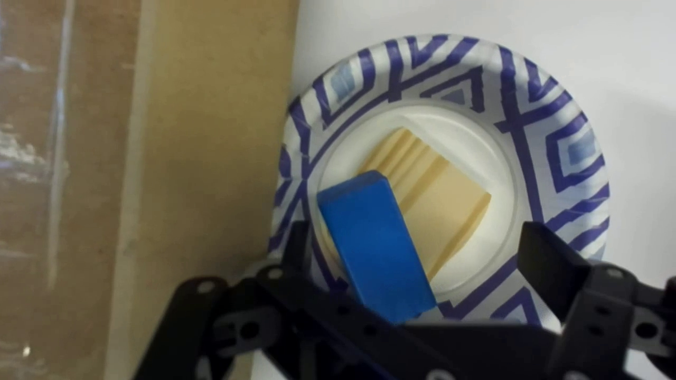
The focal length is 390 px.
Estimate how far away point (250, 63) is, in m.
0.123
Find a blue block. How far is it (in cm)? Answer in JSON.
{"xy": [376, 242], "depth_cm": 16.5}
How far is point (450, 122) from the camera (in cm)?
18.9
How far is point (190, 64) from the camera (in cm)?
11.7
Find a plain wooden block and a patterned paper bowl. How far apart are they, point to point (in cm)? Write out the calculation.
Plain wooden block: at (446, 192), depth ≈ 19.4 cm
Patterned paper bowl: at (573, 145), depth ≈ 16.2 cm
Offset across the image ≈ 4.9 cm
Depth offset = 19.4 − 16.2 = 3.2 cm
Straight-line distance = √(offset across the image² + depth offset²) = √(4.9² + 3.2²) = 5.9 cm
